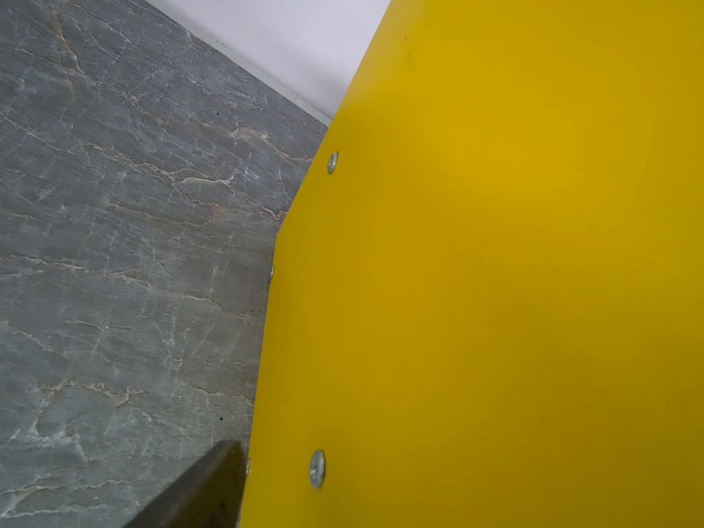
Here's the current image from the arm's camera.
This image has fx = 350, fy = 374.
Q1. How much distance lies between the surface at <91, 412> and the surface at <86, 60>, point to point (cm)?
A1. I get 25.4 cm.

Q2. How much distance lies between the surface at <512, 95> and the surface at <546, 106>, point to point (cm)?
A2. I get 1.1 cm.

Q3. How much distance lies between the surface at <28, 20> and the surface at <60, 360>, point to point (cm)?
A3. I get 25.1 cm.

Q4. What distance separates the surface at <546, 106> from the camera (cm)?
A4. 6.3 cm.

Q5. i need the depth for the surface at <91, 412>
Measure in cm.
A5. Estimated at 21.8 cm.

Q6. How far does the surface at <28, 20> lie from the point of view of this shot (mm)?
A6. I'd say 300 mm.

